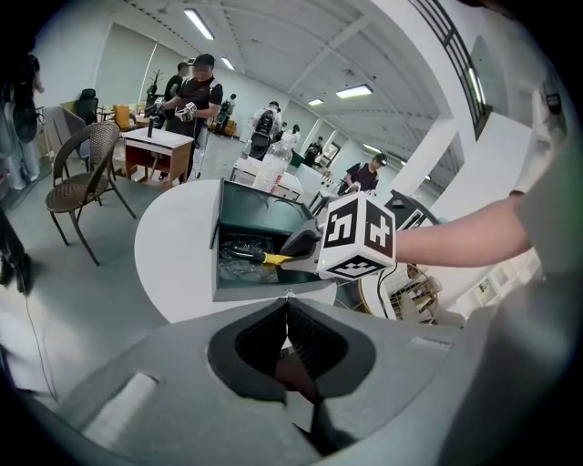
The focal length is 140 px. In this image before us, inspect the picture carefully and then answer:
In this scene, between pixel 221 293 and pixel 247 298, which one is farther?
pixel 247 298

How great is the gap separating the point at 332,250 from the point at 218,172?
9.612 ft

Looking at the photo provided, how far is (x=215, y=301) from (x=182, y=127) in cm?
179.7

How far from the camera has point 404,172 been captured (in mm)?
1361

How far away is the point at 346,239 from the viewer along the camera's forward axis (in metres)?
0.130

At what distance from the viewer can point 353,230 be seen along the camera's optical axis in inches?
4.91

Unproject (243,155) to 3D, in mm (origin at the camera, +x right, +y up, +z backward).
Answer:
(-376, 634, -1044)

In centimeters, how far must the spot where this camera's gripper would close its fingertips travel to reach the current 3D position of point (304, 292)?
18.0

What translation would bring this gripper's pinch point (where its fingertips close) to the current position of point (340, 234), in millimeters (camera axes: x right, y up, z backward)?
(48, 49, -33)

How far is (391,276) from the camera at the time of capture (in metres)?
0.927

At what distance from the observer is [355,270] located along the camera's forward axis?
14.5cm

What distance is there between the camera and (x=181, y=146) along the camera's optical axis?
966 mm

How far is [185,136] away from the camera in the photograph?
1.079m

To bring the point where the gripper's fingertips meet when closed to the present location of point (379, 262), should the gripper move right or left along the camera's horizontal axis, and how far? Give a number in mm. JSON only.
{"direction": "right", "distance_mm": 85}

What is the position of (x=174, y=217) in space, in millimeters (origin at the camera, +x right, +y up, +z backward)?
(-234, 25, -235)

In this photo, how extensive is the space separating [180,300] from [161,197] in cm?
24.5

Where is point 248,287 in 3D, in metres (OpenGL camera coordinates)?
(-0.051, -0.072, -0.162)

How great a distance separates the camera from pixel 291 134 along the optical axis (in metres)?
0.285

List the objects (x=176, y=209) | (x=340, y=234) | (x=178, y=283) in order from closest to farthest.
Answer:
(x=340, y=234)
(x=178, y=283)
(x=176, y=209)

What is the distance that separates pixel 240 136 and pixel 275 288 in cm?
634.6

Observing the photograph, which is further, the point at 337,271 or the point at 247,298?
the point at 247,298

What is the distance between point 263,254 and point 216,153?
12.497 ft

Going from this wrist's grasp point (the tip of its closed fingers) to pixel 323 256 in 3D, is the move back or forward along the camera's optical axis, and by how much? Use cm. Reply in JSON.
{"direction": "forward", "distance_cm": 4.7}

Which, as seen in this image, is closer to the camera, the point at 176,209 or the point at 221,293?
the point at 221,293

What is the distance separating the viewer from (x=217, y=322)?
0.061 metres

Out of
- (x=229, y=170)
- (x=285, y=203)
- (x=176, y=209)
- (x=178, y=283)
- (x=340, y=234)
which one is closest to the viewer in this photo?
(x=340, y=234)

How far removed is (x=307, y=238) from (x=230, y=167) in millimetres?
3230
